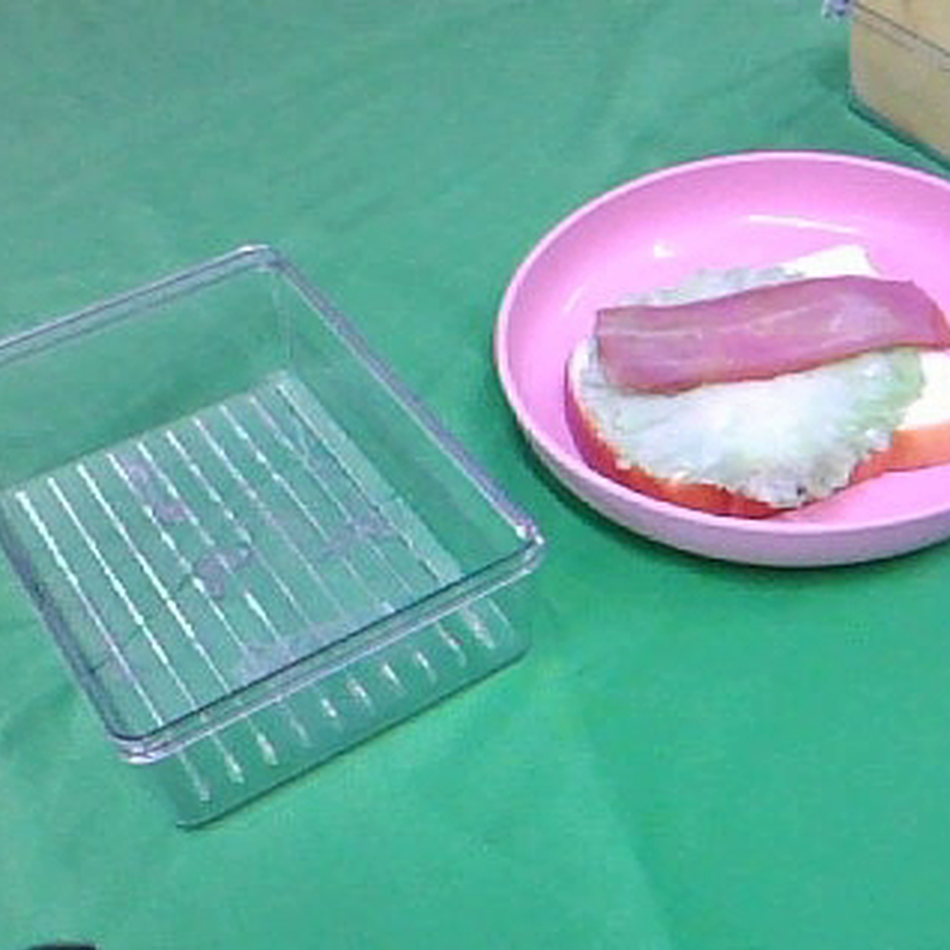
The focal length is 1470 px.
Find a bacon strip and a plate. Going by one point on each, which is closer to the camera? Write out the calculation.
Bacon strip: at (769, 330), depth ≈ 51.7 cm
Plate: at (769, 207), depth ≈ 58.6 cm
Comparison: 51.7 < 58.6
Answer: bacon strip
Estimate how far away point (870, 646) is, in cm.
46.3
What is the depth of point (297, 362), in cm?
55.0
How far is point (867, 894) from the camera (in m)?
0.406
